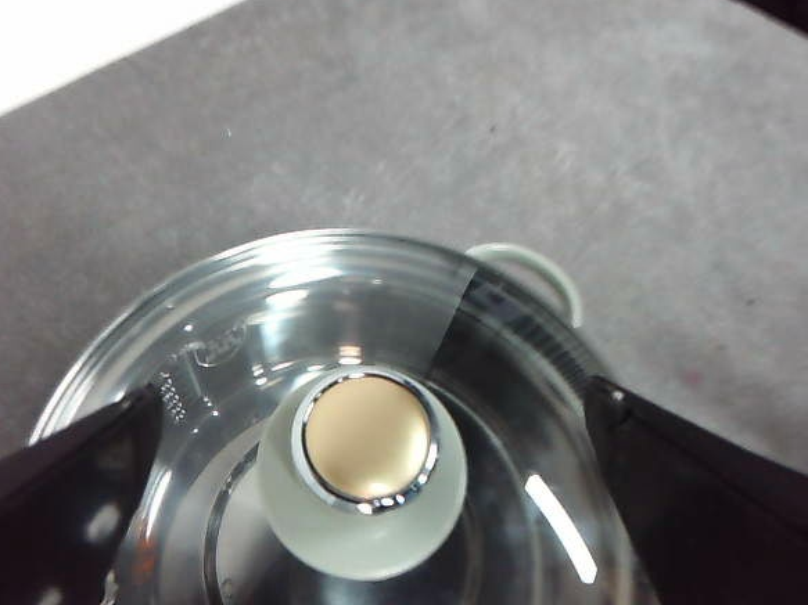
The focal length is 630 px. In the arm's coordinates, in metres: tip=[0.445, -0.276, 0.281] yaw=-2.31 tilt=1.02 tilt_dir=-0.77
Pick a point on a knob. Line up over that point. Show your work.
Knob: at (365, 472)
Going straight down, the gripper lands at: (364, 505)
Error right in the picture ≈ 0.000 m
Error up in the picture ≈ 0.009 m
Picture right, in the arm's axes = (cos(yaw), sin(yaw)) = (cos(-2.31), sin(-2.31)) = (-0.674, -0.739)
Picture up, in the arm's axes = (-sin(yaw), cos(yaw)) = (0.739, -0.674)
Move = error right × picture right + error up × picture up = 0.000 × (-0.674, -0.739) + 0.009 × (0.739, -0.674) = (0.007, -0.006) m
Target = tip + move = (0.445, -0.276) + (0.007, -0.006) = (0.452, -0.282) m
Distance to move = √(0.007² + (-0.006)²) = 0.009 m
Lined up before the move (within 0.02 m)? 0.009 < 0.02, so yes
